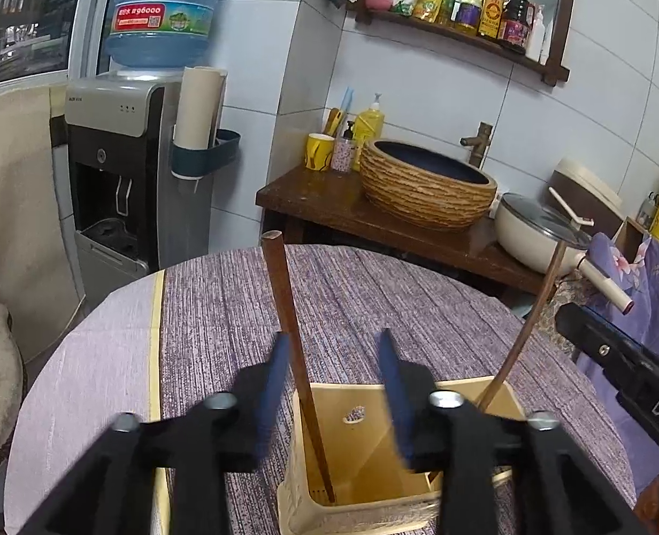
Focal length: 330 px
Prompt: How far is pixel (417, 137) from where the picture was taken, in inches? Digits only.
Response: 40.4

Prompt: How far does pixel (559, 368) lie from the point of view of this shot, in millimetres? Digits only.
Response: 430

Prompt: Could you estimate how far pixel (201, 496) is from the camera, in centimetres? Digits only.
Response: 4.7

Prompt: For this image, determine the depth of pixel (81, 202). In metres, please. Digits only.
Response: 0.671

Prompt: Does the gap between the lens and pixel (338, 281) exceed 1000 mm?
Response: No

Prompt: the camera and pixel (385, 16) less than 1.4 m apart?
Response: Yes

